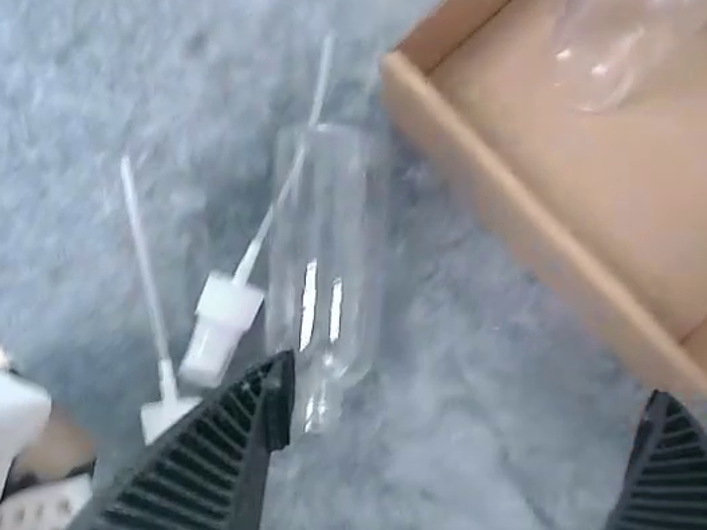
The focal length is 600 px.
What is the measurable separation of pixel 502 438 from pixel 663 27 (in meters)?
0.185

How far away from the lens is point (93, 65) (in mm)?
273

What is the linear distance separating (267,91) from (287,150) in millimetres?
28

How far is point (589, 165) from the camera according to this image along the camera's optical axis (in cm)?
25.2

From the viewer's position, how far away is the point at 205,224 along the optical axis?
0.259 metres

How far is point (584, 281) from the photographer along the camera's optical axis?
205mm

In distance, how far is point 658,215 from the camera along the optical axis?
0.247 metres

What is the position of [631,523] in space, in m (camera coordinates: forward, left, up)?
(0.082, -0.038, -0.036)

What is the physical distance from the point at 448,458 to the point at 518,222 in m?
0.099

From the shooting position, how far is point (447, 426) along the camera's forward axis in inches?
9.56

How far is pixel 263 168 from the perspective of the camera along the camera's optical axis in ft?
0.856

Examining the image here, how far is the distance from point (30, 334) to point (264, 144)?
0.417 feet

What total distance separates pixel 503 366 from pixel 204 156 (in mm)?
155

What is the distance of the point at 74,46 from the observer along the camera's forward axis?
10.80 inches

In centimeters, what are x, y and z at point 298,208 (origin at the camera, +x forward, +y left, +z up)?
(25.7, 2.3, 2.4)

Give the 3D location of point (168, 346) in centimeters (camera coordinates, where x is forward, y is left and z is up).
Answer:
(25.3, 7.7, -3.4)

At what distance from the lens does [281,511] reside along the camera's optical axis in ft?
0.796

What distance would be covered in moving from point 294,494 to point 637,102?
0.706 feet
